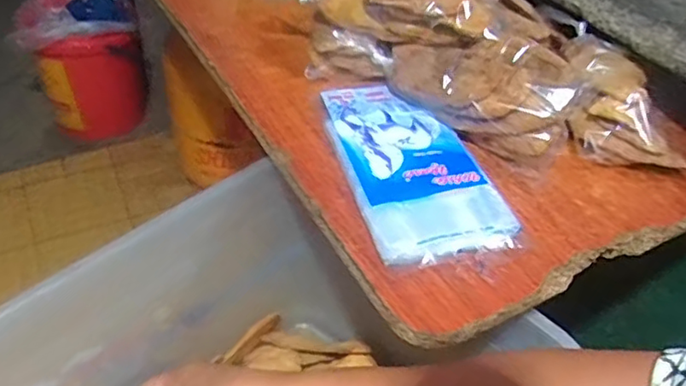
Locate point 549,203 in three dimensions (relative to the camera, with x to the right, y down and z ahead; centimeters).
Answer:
(15.9, 0.8, 46.6)

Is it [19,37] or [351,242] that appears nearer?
[351,242]

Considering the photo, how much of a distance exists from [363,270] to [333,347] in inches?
9.02

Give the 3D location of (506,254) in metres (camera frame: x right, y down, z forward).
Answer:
(0.114, 0.043, 0.420)

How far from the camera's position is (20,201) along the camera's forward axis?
1378mm

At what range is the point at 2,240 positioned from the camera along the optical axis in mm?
1281

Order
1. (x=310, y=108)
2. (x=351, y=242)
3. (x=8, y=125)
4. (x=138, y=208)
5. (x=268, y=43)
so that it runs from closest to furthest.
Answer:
1. (x=351, y=242)
2. (x=310, y=108)
3. (x=268, y=43)
4. (x=138, y=208)
5. (x=8, y=125)

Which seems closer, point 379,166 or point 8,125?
point 379,166

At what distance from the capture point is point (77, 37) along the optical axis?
4.872 feet

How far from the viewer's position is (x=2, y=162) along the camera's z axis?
1.693 m

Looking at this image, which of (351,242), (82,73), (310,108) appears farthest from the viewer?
(82,73)

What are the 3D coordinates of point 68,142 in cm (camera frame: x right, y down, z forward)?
(-76.0, -14.1, 167.1)

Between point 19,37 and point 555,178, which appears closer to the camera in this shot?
point 555,178

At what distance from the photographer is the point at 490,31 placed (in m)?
0.526

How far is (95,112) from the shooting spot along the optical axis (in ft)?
5.281

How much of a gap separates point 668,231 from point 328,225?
260mm

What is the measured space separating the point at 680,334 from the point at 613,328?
0.080 m

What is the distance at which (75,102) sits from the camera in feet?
5.205

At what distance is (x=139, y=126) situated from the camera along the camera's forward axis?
1.649 meters

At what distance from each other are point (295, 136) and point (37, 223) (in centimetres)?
104.7

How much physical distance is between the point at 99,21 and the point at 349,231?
50.95 inches

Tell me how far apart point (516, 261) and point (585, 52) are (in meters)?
0.243

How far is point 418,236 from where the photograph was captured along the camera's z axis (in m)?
0.418
